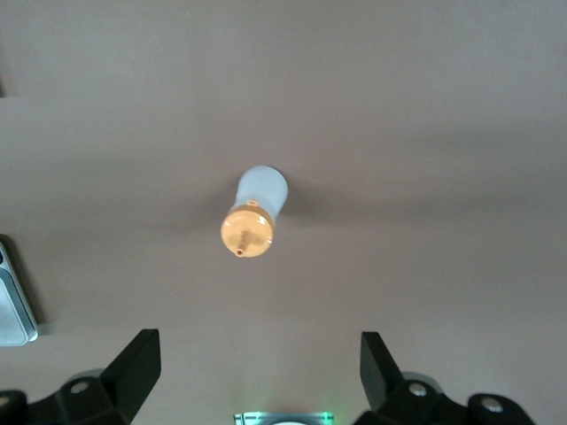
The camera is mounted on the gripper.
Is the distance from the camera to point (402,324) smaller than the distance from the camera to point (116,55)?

no

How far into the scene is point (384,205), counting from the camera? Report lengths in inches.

about 19.7 in

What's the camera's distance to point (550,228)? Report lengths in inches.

about 19.6 in

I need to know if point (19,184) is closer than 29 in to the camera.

yes

